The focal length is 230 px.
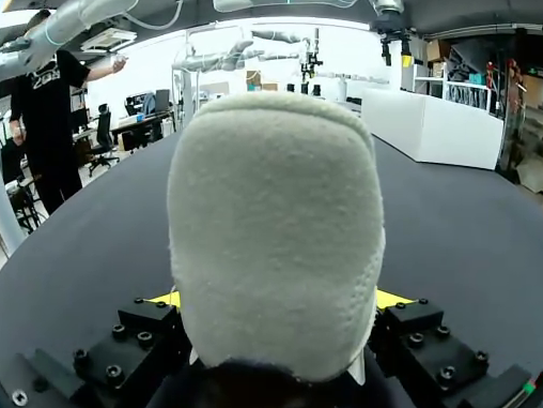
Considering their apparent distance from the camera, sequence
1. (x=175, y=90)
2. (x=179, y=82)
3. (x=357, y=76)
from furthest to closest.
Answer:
(x=357, y=76) → (x=175, y=90) → (x=179, y=82)

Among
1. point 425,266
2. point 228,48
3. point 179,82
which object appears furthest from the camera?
point 179,82

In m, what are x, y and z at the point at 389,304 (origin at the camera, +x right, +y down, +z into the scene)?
(0.051, 0.044, 0.081)

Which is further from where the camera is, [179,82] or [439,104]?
[179,82]

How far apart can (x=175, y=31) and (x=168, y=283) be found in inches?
213.15

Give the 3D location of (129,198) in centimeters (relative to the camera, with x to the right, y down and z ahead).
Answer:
(-20.6, -0.8, 28.0)

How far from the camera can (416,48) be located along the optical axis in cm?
330.6

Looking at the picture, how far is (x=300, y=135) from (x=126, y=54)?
6.350 m

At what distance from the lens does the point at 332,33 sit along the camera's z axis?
11.658 ft

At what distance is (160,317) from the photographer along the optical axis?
0.067 metres

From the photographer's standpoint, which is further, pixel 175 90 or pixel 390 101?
pixel 175 90

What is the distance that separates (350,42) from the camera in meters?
3.581

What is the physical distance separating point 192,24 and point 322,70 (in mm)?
2926

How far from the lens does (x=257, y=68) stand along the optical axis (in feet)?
11.780

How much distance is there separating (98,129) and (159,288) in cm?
397.2

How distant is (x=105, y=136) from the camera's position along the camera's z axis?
2873 millimetres

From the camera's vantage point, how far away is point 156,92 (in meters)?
1.903

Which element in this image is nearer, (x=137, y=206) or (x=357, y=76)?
(x=137, y=206)

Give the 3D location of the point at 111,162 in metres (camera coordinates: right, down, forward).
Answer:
(-2.934, -0.767, 3.304)

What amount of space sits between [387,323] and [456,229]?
0.204 meters

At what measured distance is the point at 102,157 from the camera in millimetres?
3200

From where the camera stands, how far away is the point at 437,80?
2.841m

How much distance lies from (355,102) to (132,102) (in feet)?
13.792
